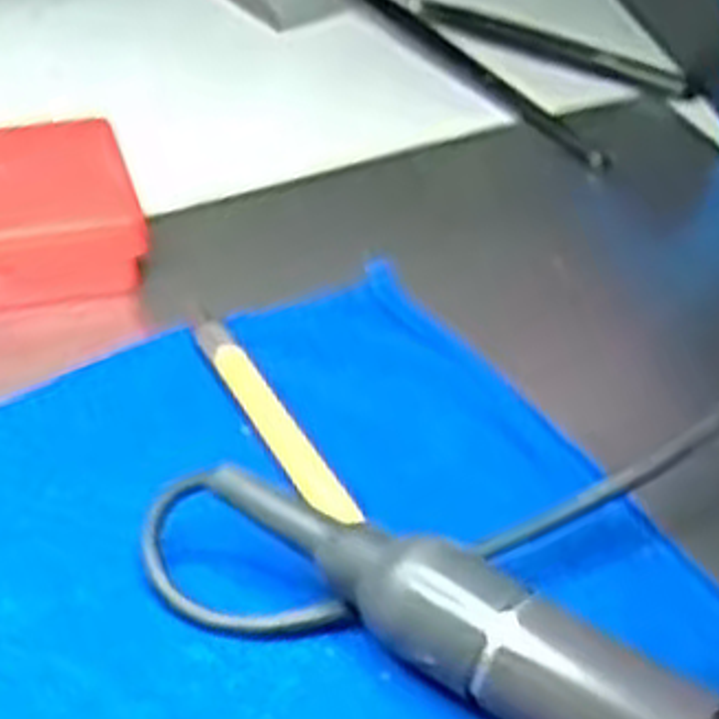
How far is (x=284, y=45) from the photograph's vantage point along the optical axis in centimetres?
58.8

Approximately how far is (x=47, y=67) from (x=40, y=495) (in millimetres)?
258

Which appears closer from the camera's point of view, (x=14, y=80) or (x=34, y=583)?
(x=34, y=583)

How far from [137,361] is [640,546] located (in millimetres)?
144

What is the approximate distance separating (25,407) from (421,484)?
0.348ft

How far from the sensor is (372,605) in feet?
1.085

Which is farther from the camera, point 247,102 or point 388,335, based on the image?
point 247,102

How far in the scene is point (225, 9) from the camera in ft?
1.993

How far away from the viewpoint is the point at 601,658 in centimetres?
31.7

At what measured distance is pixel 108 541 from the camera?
1.225 ft

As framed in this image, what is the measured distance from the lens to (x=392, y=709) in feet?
1.103

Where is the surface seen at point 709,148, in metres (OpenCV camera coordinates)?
(0.119, -0.071, 0.538)

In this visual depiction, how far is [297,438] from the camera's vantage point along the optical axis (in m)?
0.393

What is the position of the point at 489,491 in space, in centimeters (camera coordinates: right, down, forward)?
(3.2, 3.3, 39.1)

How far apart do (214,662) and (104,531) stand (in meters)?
0.051

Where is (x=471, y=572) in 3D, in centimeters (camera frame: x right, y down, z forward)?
(2.4, 4.5, 32.9)

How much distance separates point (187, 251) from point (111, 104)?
104mm

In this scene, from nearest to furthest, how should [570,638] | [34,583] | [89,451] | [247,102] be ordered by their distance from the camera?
1. [570,638]
2. [34,583]
3. [89,451]
4. [247,102]

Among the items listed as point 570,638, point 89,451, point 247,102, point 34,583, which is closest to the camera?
point 570,638

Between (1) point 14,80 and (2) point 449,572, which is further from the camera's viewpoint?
(1) point 14,80

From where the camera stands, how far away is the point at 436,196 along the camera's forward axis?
1.651 ft

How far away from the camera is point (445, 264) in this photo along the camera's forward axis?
488 millimetres

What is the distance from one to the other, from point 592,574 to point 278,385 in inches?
3.87
